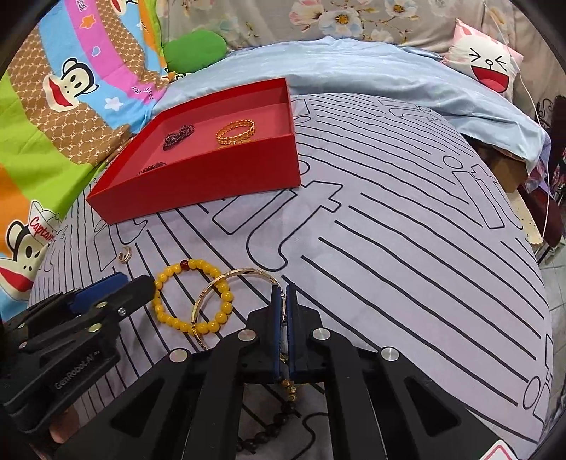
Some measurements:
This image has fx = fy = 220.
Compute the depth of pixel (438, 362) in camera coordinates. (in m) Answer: Close to 0.086 m.
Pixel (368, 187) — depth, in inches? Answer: I'd say 6.8 in.
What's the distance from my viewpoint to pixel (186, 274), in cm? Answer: It's about 15.2 cm away.
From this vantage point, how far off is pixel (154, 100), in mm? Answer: Somewhere near 446 mm.
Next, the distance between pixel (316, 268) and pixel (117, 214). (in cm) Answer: I get 22.2 cm.
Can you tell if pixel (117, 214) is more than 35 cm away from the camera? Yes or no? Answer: No.
